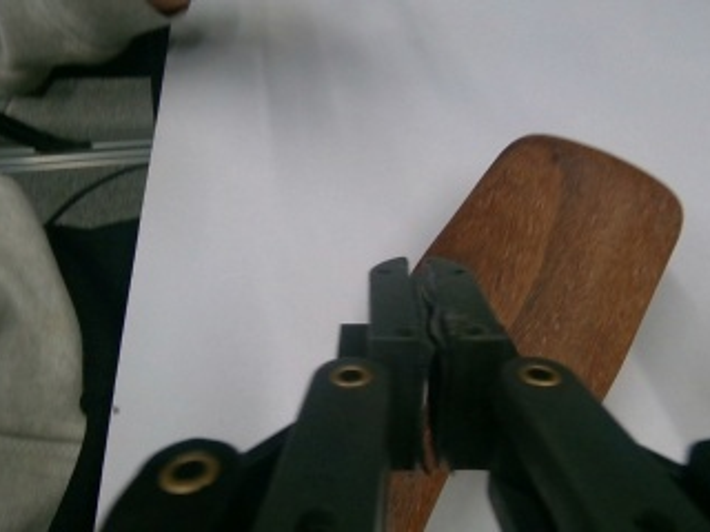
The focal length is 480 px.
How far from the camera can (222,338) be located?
0.682 feet

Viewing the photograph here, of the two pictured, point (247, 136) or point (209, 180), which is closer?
point (209, 180)

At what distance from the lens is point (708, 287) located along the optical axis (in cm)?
22.6

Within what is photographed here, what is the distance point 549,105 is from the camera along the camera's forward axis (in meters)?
0.32

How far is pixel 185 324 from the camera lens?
211 millimetres

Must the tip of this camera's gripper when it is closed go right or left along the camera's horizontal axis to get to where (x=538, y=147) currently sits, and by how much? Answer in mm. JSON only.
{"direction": "right", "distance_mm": 68}

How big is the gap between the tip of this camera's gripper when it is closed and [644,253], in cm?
12.1

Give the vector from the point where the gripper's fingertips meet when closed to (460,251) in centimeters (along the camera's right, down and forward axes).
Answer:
(2.8, -1.2, 7.5)

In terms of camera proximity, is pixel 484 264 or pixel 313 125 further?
pixel 313 125

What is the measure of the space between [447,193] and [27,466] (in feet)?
0.75

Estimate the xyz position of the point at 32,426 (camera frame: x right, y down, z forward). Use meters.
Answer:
(-0.136, 0.068, 0.207)

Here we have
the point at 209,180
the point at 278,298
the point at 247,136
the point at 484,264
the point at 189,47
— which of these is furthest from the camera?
the point at 189,47

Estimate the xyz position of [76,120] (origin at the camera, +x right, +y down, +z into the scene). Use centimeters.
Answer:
(-79.2, -41.5, 140.0)

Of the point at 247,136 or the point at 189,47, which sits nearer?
the point at 247,136

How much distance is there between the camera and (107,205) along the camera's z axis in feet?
3.93

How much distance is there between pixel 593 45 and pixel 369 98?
190mm

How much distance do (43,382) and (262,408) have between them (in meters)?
0.11

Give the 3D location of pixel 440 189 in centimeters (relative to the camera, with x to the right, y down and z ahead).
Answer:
(4.8, -4.2, 26.6)

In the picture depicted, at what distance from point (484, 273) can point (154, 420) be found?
136 millimetres

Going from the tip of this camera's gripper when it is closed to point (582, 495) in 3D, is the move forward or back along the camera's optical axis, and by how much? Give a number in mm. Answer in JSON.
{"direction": "back", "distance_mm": 68}

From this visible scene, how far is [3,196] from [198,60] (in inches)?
6.02

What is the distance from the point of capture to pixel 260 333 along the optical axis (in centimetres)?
20.9

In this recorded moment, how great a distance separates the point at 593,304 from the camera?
6.66 inches

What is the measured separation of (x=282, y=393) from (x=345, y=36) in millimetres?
282

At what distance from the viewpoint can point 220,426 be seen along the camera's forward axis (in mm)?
185

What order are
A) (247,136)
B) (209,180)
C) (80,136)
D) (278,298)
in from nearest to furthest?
(278,298), (209,180), (247,136), (80,136)

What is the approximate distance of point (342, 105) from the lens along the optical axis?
0.31 meters
